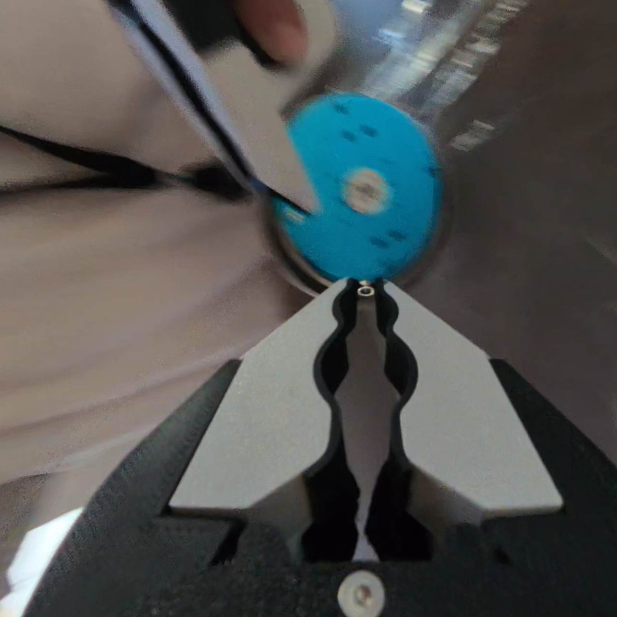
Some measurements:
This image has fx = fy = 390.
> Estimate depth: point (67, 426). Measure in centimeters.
About 29.0 centimeters from the camera.
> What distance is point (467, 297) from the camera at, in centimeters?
Roughly 20.0 centimeters from the viewpoint.
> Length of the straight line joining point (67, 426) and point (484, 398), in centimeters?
That's roughly 29.3 centimeters.
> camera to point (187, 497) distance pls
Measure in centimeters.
I'd say 6.8 centimeters.
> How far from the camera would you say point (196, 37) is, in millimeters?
It's 128 millimeters away.
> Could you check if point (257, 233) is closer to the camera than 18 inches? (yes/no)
Yes.
